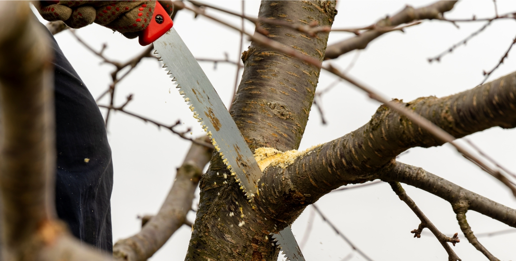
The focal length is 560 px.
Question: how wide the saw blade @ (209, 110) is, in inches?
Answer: Roughly 1.5 inches.

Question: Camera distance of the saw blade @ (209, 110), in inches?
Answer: Roughly 26.6 inches.

